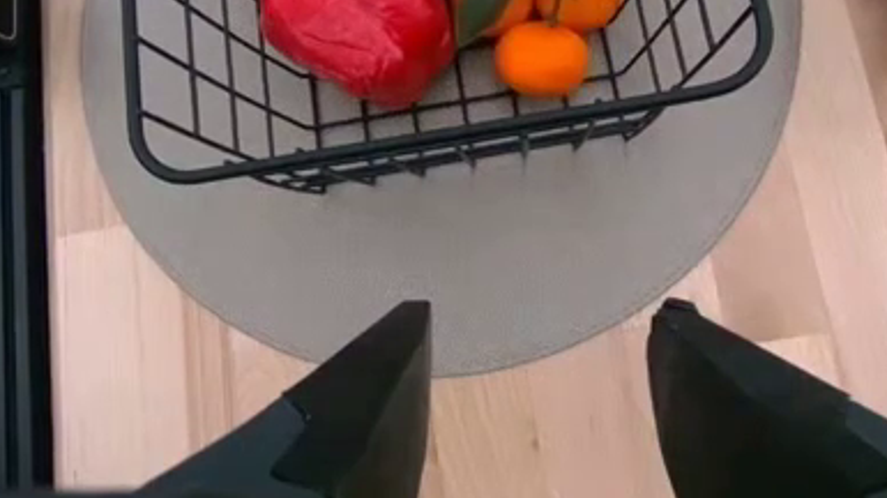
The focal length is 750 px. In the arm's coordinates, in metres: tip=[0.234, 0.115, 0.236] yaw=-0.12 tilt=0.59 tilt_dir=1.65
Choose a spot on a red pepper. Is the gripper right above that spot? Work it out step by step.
Red pepper: at (355, 19)
Going straight down, the gripper lands at: (569, 353)
Offset right in the picture ~ -0.085 m
Offset up in the picture ~ 0.138 m
Picture right, in the arm's axes = (cos(yaw), sin(yaw)) = (cos(-0.12), sin(-0.12)) = (0.993, -0.120)
Picture up, in the arm's axes = (-sin(yaw), cos(yaw)) = (0.120, 0.993)
Move = offset right * picture right + offset up * picture up = -0.085 * (0.993, -0.120) + 0.138 * (0.120, 0.993) = (-0.068, 0.147) m
Target = tip + move = (0.234, 0.115) + (-0.068, 0.147) = (0.166, 0.262) m
Distance to move = sqrt((-0.068)**2 + 0.147**2) = 0.162 m
Lined up (within 0.02 m)? 0.162 >= 0.02, so no
